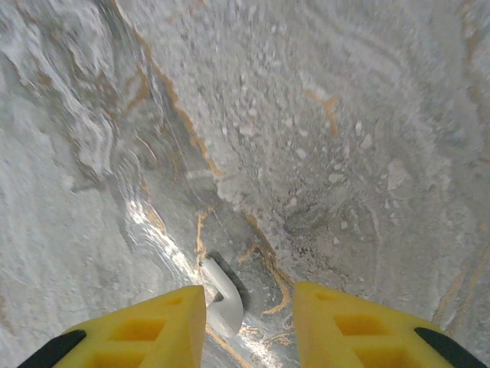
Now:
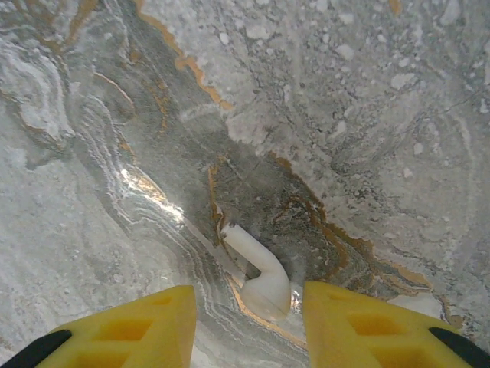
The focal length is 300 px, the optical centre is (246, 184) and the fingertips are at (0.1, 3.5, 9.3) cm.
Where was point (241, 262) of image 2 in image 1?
[210, 288]
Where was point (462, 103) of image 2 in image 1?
[373, 200]
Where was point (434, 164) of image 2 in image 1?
[354, 238]
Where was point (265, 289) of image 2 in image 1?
[225, 312]
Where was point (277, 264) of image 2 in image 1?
[237, 294]
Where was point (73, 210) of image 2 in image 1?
[96, 227]
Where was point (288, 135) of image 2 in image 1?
[257, 200]
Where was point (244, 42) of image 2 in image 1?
[237, 136]
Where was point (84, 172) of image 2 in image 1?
[111, 200]
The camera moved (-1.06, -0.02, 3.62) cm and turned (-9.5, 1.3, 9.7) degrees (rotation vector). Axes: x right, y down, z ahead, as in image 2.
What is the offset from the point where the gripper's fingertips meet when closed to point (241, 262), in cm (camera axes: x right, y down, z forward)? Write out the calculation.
In image 1: (210, 288)
Lens distortion: small
Corrected for the turn = (210, 288) rotated by (9.5, -1.3, -9.7) degrees = (218, 240)
Disparity in x = 218 - 241 = -23 px
Pixels from centre = 218 - 246 = -28 px
Depth = (focal length * move right - pixels from centre * move ahead) / disparity = (300 * (-1.06) - (-28) * 3.62) / (-23) = (-318 - (-101.36)) / (-23) = -216.64 / (-23) = 9.4 cm
Right of the camera = (x - centre x) * depth / focal length = (241 - 246) * 9.4 / 300 = -0.2 cm
Down from the camera = (y - centre y) * depth / focal length = (262 - 184) * 9.4 / 300 = 2.4 cm
Offset = (right, down, depth) - fingertips = (-0.2, 2.4, 9.4) - (0.1, 3.5, 9.3) = (-0.3, -1.1, 0.1) cm
Between the fingers? maybe
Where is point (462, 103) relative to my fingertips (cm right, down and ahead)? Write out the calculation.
In image 1: (373, 200)
Lens distortion: small
Corrected for the turn = (373, 200) rotated by (9.5, -1.3, -9.7) degrees = (363, 129)
Disparity in x = 363 - 462 = -99 px
Pixels from centre = 363 - 246 = 117 px
Depth = (focal length * move right - pixels from centre * move ahead) / disparity = (300 * (-1.06) - 117 * 3.62) / (-99) = (-318 - 423.54) / (-99) = -741.54 / (-99) = 7.5 cm
Right of the camera = (x - centre x) * depth / focal length = (462 - 246) * 7.5 / 300 = 5.4 cm
Down from the camera = (y - centre y) * depth / focal length = (103 - 184) * 7.5 / 300 = -2.0 cm
Offset = (right, down, depth) - fingertips = (5.4, -2.0, 7.5) - (0.1, 3.5, 9.3) = (5.3, -5.5, -1.8) cm
Between the fingers? no
